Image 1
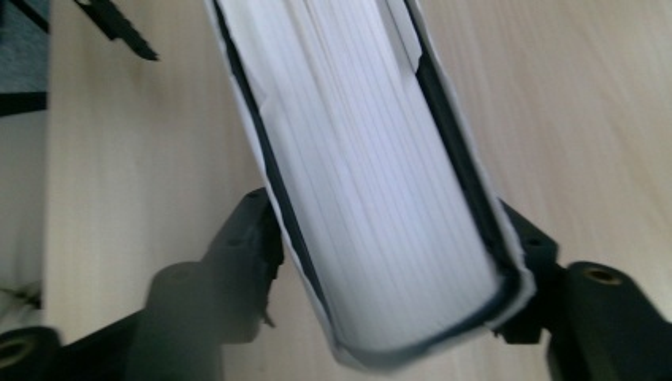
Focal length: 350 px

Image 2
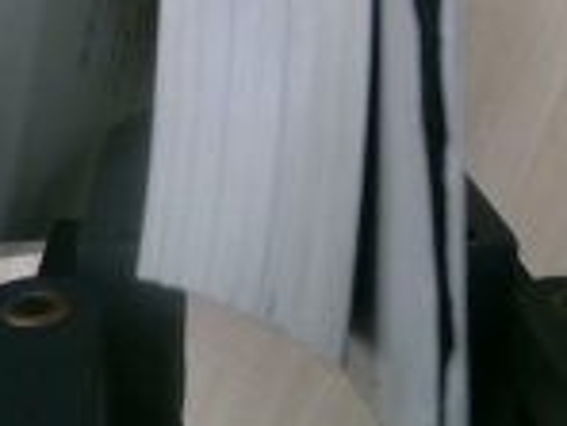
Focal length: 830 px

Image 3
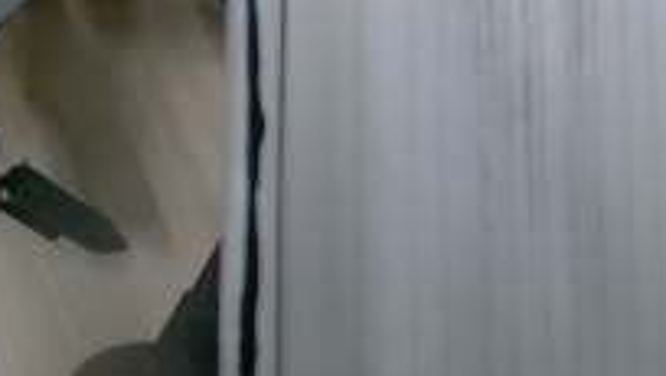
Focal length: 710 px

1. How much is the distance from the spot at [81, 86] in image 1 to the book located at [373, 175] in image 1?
Around 31.7 centimetres
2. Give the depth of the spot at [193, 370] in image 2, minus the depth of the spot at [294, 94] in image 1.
17.6 centimetres
